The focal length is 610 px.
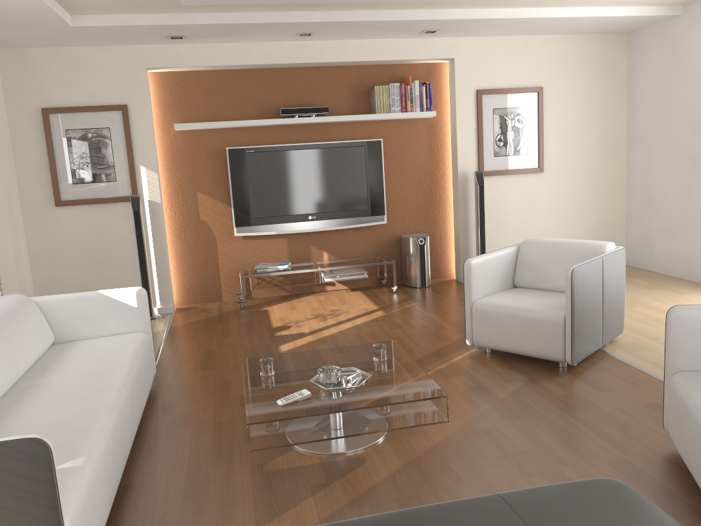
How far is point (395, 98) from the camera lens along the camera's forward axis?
6.17 meters

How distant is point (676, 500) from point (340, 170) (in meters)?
4.53

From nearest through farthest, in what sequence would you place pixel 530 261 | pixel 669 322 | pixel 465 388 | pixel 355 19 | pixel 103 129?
pixel 669 322 → pixel 465 388 → pixel 530 261 → pixel 355 19 → pixel 103 129

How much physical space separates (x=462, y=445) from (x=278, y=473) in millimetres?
872

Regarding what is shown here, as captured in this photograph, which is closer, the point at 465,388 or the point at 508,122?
the point at 465,388

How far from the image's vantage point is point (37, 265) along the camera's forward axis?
18.5 ft

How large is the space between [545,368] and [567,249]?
0.91m

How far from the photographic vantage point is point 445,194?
661 cm

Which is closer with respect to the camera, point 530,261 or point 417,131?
point 530,261

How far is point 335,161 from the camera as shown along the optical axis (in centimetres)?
622

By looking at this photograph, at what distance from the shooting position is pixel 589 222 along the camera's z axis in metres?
6.73

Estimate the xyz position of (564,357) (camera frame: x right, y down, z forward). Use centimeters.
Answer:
(131, 58, 371)

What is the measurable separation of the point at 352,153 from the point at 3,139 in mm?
3187

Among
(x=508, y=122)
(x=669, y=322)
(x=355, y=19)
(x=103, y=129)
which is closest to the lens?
(x=669, y=322)

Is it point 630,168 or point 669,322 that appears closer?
point 669,322

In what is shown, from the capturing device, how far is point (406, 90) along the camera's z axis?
616 cm

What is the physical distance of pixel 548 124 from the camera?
645 centimetres

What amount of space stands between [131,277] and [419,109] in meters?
3.30

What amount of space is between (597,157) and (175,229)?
4563mm

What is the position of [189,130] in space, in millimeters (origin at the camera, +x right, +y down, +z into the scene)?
(-1585, -1302, 5969)

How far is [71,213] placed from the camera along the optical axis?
5.64 meters

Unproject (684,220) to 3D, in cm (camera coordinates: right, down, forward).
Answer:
(326, -41, 594)

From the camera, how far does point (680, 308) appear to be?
262 centimetres
